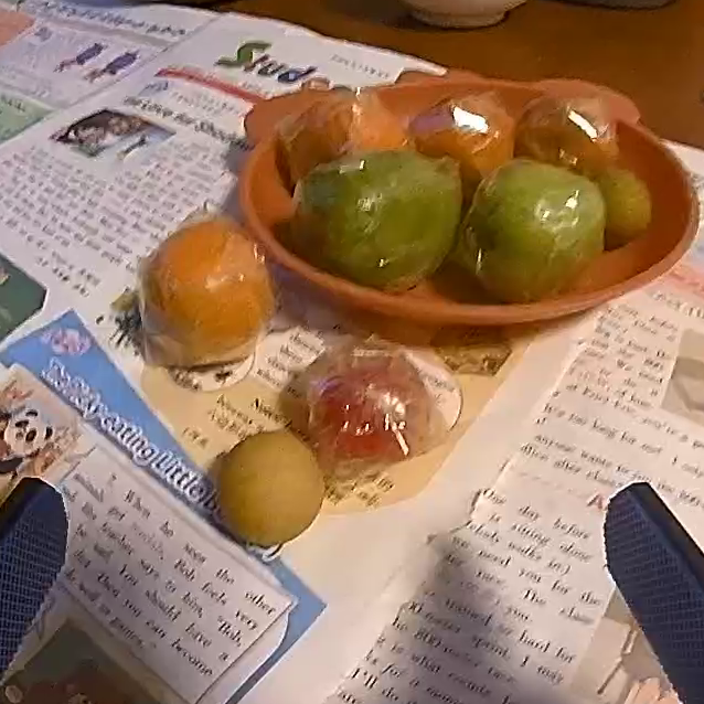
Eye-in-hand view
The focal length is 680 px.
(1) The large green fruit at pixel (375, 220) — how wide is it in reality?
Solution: About 0.048 m
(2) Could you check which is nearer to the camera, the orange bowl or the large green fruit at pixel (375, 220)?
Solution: The large green fruit
